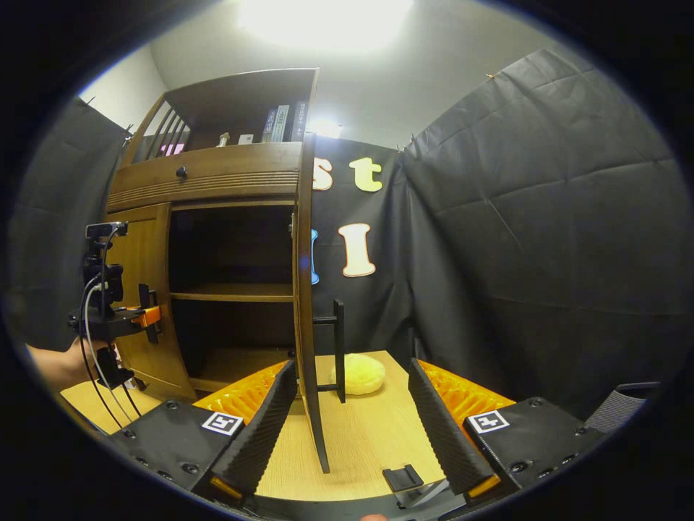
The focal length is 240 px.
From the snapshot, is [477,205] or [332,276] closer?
[477,205]

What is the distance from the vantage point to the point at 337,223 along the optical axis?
1.28 m

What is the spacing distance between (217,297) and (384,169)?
4.415ft

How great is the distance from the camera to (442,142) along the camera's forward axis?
972 millimetres

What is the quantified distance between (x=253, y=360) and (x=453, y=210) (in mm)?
1031

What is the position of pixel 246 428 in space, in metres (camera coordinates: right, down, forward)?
(-0.040, 0.074, 0.062)

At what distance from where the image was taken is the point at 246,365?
63.6cm

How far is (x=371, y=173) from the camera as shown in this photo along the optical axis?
54.70 inches

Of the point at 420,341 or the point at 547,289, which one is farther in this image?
the point at 420,341

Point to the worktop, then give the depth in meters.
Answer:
(365, 434), 0.413 meters

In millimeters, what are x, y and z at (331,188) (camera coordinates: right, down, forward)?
(-92, -476, 1300)

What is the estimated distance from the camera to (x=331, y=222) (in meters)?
1.27

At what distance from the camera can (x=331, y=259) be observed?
124.6cm

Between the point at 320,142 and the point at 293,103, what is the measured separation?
76.6 cm

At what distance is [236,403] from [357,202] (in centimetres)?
133.2

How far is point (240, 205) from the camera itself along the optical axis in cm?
44.6

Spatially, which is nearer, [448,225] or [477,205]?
[477,205]

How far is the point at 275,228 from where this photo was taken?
0.86 meters
